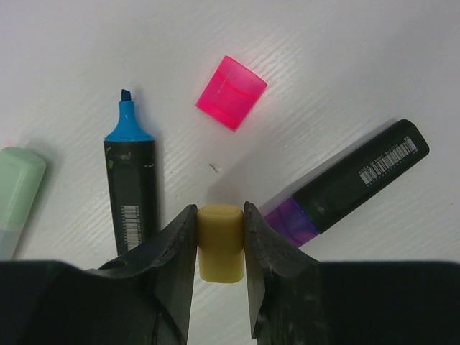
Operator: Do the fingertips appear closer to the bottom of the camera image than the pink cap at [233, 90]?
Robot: yes
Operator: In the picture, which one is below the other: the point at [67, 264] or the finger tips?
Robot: the point at [67, 264]
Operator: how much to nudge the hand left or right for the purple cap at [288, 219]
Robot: right by 3.6 cm
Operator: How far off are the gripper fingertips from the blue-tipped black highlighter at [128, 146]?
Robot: 6.0 cm
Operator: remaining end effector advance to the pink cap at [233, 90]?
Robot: 4.6 cm
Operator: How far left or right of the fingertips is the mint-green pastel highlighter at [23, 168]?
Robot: left by 10.7 cm
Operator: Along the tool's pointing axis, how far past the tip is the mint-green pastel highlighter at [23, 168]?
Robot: 2.0 cm
